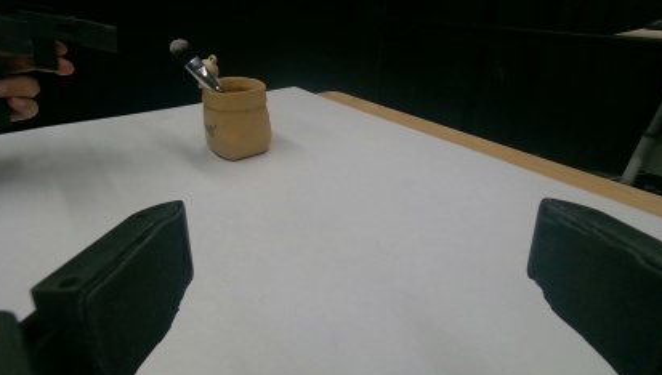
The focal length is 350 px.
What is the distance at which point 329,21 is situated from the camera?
126.9cm

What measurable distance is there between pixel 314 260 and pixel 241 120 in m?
0.20

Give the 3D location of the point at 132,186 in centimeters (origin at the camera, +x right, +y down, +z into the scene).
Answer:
(-19.8, -0.1, 34.4)

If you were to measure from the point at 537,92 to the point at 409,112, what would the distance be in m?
0.64

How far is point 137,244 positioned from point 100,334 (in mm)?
18

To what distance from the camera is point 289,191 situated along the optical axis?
0.34m

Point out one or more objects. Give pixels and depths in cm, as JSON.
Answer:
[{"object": "pot", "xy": [236, 117], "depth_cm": 37.5}, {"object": "small brush", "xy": [193, 64], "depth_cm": 37.0}]

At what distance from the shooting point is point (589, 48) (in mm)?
948

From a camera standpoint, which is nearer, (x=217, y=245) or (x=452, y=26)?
(x=217, y=245)

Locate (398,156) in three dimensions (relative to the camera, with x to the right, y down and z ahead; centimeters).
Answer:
(8.1, -3.8, 41.9)

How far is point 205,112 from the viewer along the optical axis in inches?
15.26

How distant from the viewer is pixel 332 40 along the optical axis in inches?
51.62

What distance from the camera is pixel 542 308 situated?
0.22 meters

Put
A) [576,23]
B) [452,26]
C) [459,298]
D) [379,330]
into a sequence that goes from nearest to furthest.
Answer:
[379,330], [459,298], [452,26], [576,23]

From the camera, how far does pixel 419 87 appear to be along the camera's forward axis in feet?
5.36

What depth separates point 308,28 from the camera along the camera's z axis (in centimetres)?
121.1

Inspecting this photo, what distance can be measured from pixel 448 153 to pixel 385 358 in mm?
301

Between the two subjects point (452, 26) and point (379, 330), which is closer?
point (379, 330)
